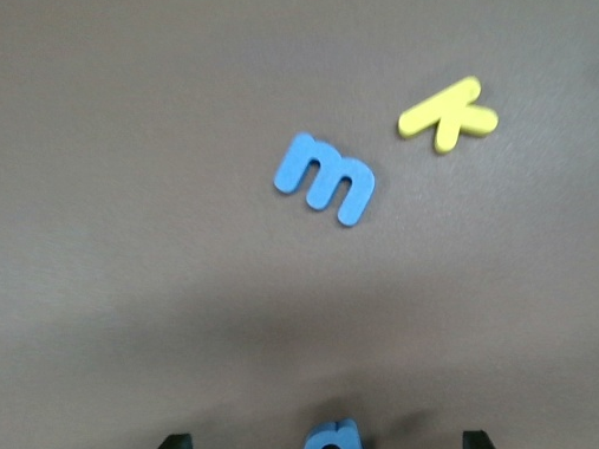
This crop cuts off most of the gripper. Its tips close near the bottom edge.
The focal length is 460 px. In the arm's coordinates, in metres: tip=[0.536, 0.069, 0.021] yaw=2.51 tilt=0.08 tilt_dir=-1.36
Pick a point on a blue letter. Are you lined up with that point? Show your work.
Blue letter: at (307, 151)
Going straight down, the gripper lands at: (335, 416)
Offset right in the picture ≈ -0.009 m
Offset up in the picture ≈ 0.105 m
Picture right, in the arm's axes = (cos(yaw), sin(yaw)) = (cos(2.51), sin(2.51)) = (-0.807, 0.590)
Picture up, in the arm's axes = (-sin(yaw), cos(yaw)) = (-0.590, -0.807)
Move = offset right × picture right + offset up × picture up = -0.009 × (-0.807, 0.590) + 0.105 × (-0.590, -0.807) = (-0.055, -0.090) m
New position = tip + move = (0.536, 0.069) + (-0.055, -0.090) = (0.481, -0.021) m
Length of the move = √((-0.055)² + (-0.090)²) = 0.105 m
Lined up (within 0.02 m)? 0.105 ≥ 0.02, so no
